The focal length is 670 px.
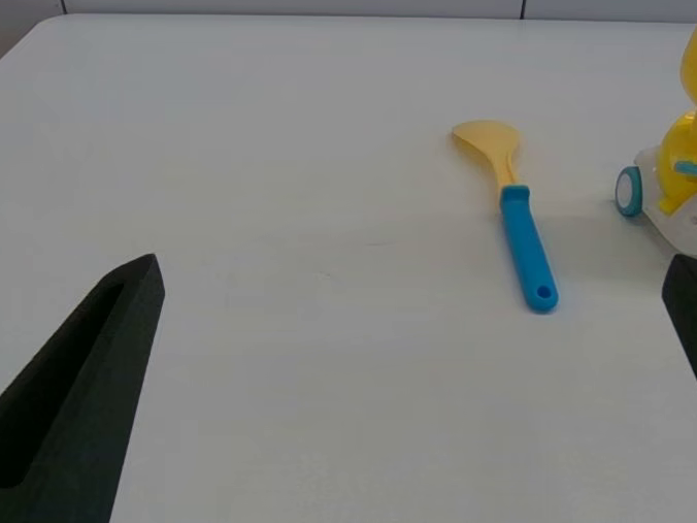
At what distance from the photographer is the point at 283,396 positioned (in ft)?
0.836

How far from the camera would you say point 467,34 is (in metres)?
0.567

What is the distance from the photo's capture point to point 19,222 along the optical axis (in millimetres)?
350

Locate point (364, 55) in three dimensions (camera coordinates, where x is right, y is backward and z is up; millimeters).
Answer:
(13, -529, 160)

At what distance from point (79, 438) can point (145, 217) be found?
285 mm

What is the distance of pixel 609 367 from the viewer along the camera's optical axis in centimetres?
26.3

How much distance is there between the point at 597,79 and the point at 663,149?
0.190 m

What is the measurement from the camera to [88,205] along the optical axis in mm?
363

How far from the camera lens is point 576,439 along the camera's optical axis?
0.771 ft

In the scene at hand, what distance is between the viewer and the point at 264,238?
33.7 centimetres

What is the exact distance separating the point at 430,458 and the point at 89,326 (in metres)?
0.160

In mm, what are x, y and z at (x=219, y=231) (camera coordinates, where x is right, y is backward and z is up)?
(-65, -342, 15)

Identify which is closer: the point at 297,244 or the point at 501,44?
the point at 297,244

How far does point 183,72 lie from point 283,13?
146mm

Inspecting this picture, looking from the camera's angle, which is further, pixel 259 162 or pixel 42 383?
pixel 259 162

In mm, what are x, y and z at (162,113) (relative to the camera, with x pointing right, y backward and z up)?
(-122, -450, 96)

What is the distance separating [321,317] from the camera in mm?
291

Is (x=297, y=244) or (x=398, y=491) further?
(x=297, y=244)

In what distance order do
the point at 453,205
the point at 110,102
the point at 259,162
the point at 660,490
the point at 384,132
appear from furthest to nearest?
the point at 110,102 > the point at 384,132 > the point at 259,162 > the point at 453,205 > the point at 660,490

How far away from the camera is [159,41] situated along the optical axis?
21.81 inches

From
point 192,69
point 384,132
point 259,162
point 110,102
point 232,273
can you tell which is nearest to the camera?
point 232,273

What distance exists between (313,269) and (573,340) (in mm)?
122

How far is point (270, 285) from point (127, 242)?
3.18 inches
